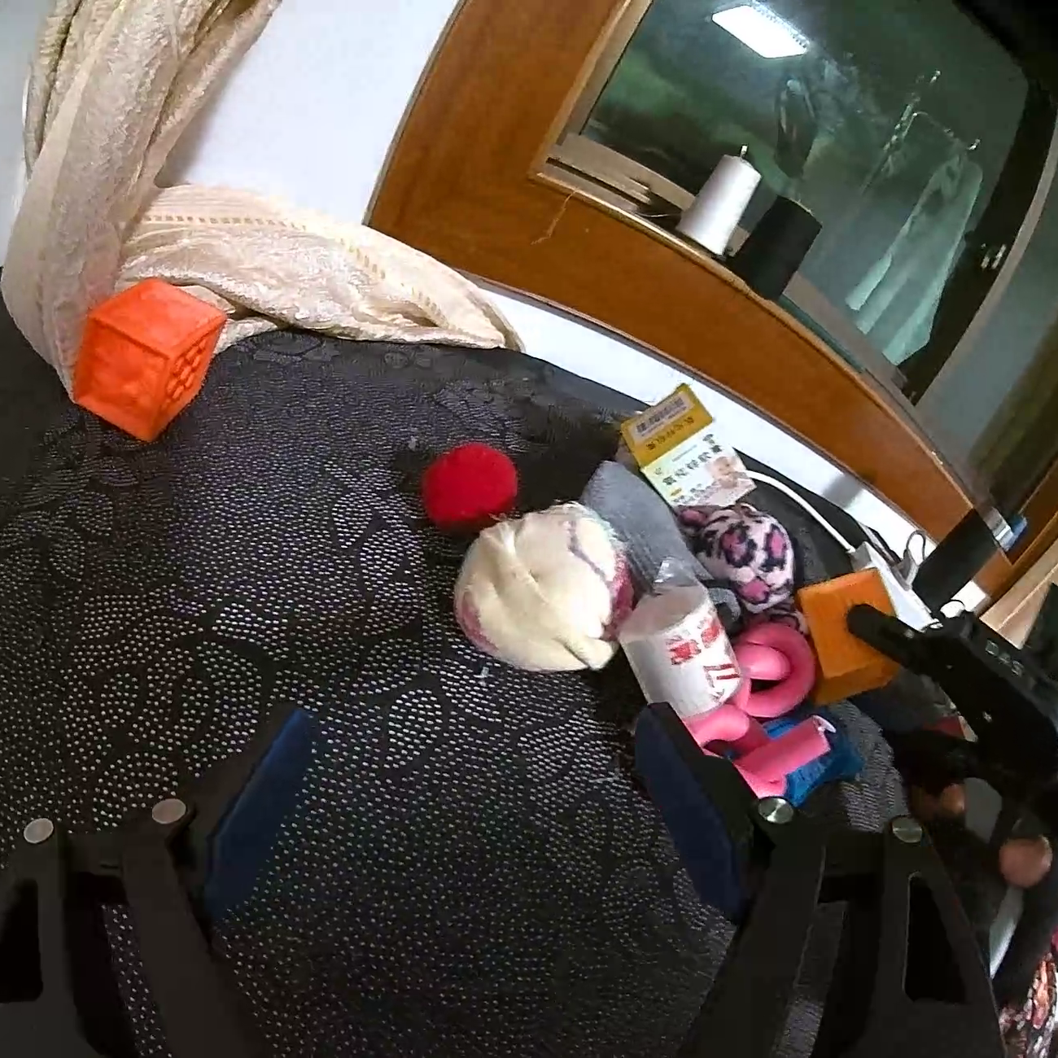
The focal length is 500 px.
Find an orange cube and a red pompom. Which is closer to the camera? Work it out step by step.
Orange cube: pixel (142, 366), depth ≈ 17.0 cm
Red pompom: pixel (469, 486), depth ≈ 20.7 cm
Depths: 17.0 < 20.7
Closer: orange cube
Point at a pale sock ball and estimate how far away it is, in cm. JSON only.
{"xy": [537, 593], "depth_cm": 17.1}
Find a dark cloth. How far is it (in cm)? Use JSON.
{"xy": [57, 611], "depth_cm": 13.1}
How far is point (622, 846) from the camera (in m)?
0.156
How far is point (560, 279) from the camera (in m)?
0.375
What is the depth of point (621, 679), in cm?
20.8
